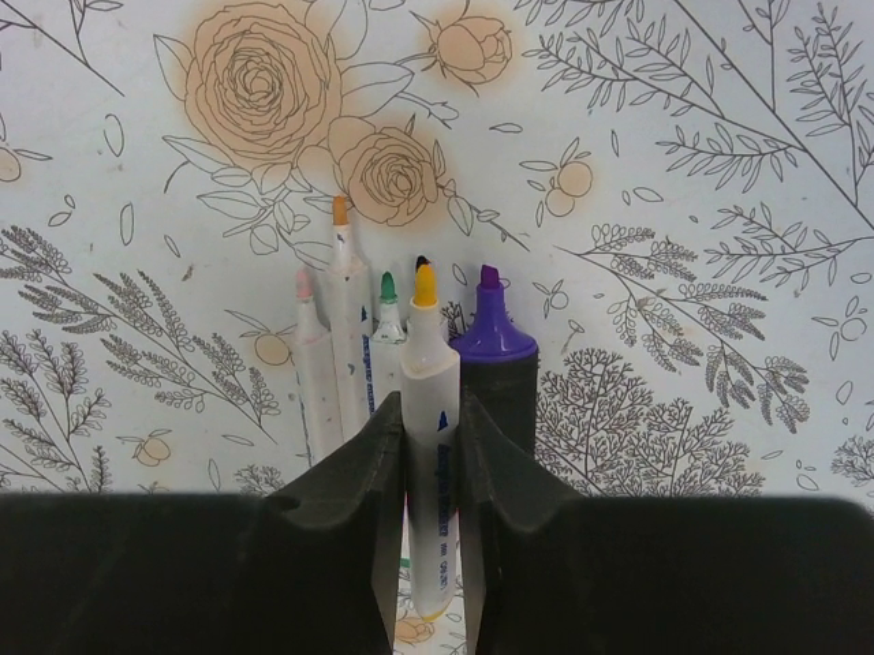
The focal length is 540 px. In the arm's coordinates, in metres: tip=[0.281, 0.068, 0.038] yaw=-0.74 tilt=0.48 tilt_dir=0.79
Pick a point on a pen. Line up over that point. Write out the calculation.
Pen: pixel (350, 319)
Spot straight below the gripper: (432, 402)
Gap right in the picture ≈ -0.025 m
Gap up in the picture ≈ 0.018 m
Picture right, in the arm's axes = (cos(yaw), sin(yaw)) = (cos(-0.74), sin(-0.74)) = (0.738, -0.674)
Picture up, in the arm's axes = (-sin(yaw), cos(yaw)) = (0.674, 0.738)
Move = gap right × picture right + gap up × picture up = -0.025 × (0.738, -0.674) + 0.018 × (0.674, 0.738) = (-0.006, 0.030) m
Goal = tip + move = (0.281, 0.068) + (-0.006, 0.030) = (0.275, 0.098) m
Distance to move = √((-0.006)² + 0.030²) = 0.031 m
Lined up before the move (within 0.02 m)? 0.031 ≥ 0.02, so no
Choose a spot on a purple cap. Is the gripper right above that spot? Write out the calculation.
Purple cap: pixel (493, 340)
Spot straight below the gripper: (432, 402)
Gap right in the picture ≈ 0.018 m
Gap up in the picture ≈ 0.013 m
Picture right, in the arm's axes = (cos(yaw), sin(yaw)) = (cos(-0.74), sin(-0.74)) = (0.738, -0.674)
Picture up, in the arm's axes = (-sin(yaw), cos(yaw)) = (0.674, 0.738)
Move = gap right × picture right + gap up × picture up = 0.018 × (0.738, -0.674) + 0.013 × (0.674, 0.738) = (0.022, -0.003) m
Goal = tip + move = (0.281, 0.068) + (0.022, -0.003) = (0.303, 0.065) m
Distance to move = √(0.022² + (-0.003)²) = 0.022 m
Lined up (within 0.02 m)? 0.022 ≥ 0.02, so no
